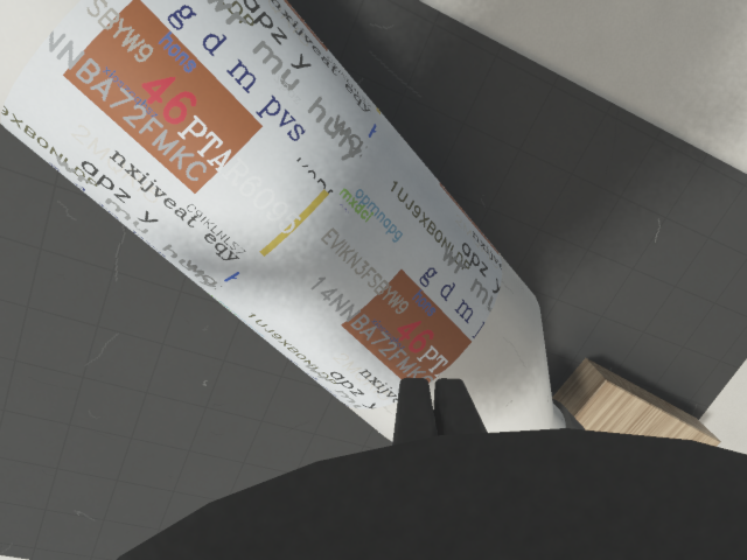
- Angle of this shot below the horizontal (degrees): 64
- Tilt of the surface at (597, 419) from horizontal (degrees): 0
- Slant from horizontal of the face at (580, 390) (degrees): 90
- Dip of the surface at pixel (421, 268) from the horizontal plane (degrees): 27
